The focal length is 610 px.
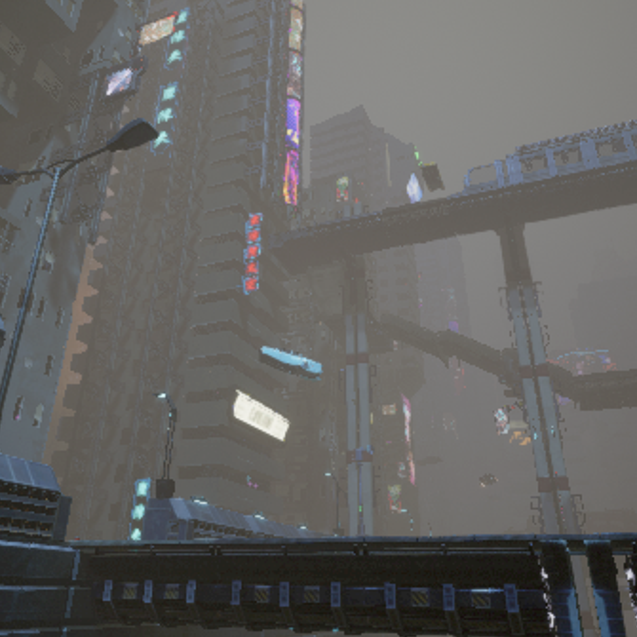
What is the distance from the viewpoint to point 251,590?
627 inches

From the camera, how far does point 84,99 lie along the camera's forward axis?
41534 millimetres

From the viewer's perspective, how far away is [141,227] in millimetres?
60776

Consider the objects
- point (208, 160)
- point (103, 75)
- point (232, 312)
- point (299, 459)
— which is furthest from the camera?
point (299, 459)

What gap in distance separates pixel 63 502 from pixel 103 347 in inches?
1652

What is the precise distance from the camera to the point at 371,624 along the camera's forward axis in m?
15.1

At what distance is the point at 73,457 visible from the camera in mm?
50438

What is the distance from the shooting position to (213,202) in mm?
58386

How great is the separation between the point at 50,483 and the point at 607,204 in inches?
1982

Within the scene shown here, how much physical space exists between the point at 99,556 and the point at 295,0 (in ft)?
247

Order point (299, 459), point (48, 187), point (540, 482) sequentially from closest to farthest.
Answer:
1. point (48, 187)
2. point (540, 482)
3. point (299, 459)

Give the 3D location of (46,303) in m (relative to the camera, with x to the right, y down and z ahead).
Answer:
(-16.51, -1.07, 36.23)

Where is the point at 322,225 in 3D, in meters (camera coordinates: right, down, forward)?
(0.21, -9.17, 57.73)

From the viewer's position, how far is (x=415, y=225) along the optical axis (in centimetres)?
5600

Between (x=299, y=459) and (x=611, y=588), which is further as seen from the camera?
(x=299, y=459)

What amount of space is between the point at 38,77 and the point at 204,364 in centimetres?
2564

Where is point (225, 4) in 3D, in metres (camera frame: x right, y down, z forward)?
(-11.39, -38.05, 70.19)

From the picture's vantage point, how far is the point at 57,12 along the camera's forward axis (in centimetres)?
3551

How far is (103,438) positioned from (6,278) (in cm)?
2267

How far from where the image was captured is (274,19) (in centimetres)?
6626

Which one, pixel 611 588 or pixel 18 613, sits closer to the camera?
pixel 611 588

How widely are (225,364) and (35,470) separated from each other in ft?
118

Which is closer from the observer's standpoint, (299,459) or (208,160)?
(208,160)
